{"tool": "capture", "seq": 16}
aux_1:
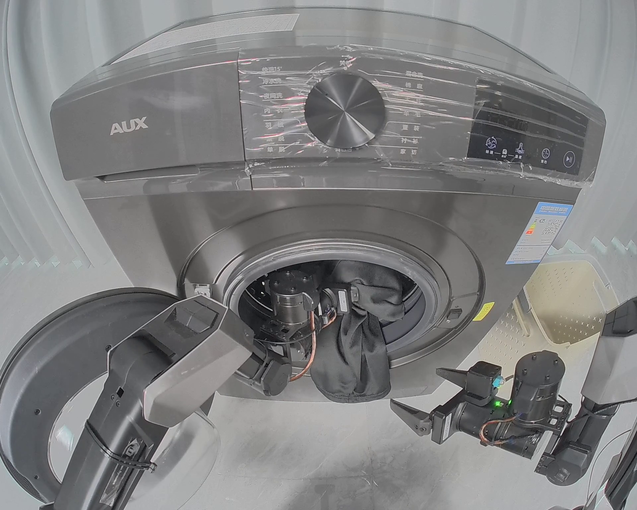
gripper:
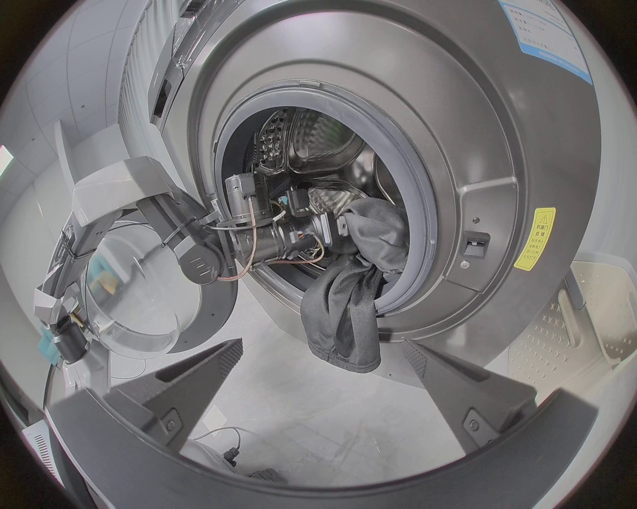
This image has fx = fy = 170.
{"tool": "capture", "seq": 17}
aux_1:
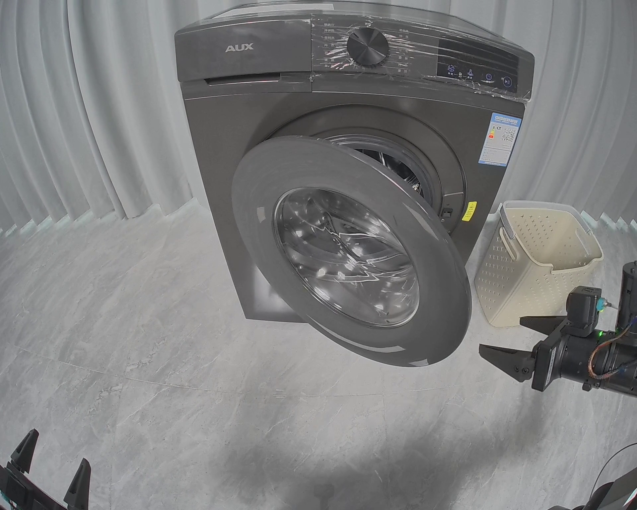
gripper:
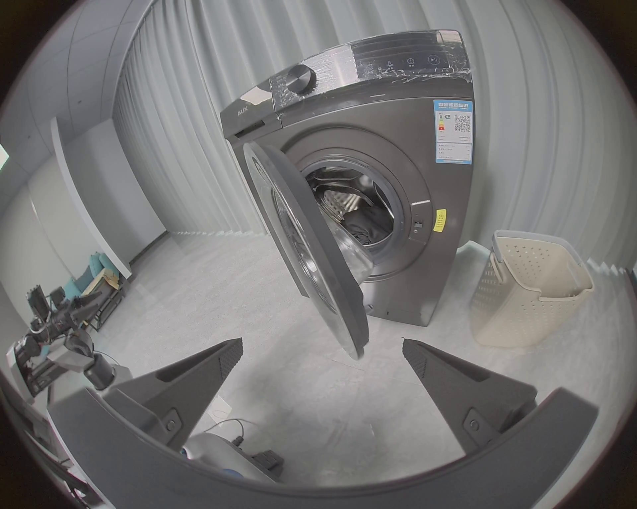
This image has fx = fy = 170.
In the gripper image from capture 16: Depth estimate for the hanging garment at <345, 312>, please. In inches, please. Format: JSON {"answer_in": 10}
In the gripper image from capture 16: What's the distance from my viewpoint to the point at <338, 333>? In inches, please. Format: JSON {"answer_in": 10}
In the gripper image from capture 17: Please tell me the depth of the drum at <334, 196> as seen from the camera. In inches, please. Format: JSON {"answer_in": 29}
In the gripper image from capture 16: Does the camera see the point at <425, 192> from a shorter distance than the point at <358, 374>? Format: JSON {"answer": true}
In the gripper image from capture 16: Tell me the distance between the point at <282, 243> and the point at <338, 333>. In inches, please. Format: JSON {"answer_in": 6}
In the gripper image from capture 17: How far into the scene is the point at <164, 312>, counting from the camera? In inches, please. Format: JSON {"answer_in": 42}
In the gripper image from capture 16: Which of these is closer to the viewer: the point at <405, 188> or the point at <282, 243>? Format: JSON {"answer": "point at <405, 188>"}
